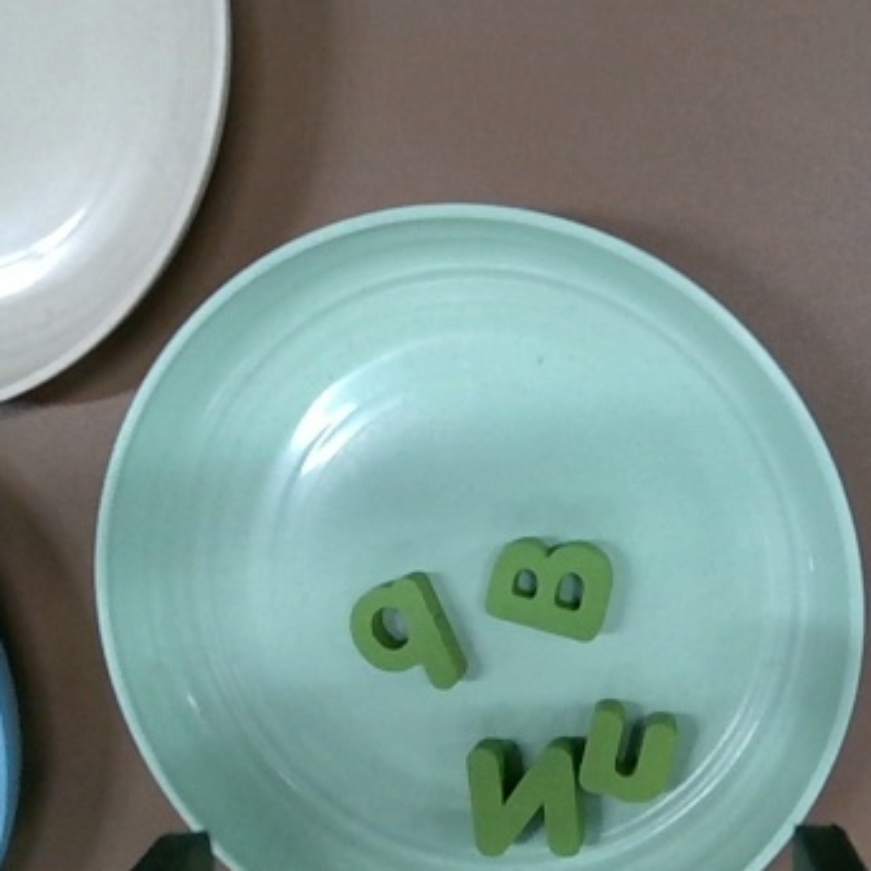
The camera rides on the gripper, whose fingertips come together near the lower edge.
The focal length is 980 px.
What's the distance from the claw tips to the mint green plate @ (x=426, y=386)? Reply in plain English.
Answer: About 131 mm.
How far forward along the tool axis does the small green letter @ (x=398, y=621) sit relative to the gripper's fingertips? Reply in plain English.
Answer: Roughly 107 mm ahead of the tips.
Tell me the sideways distance I'd have to cover to line up with the small green letter @ (x=398, y=621). Reply in plain English.
Answer: Looks like 35 mm to the left.
What is the vertical displacement of the small green letter @ (x=398, y=621) from the gripper axis in the tool frame? Reply in plain English.
Answer: 10 mm up in the wrist view.
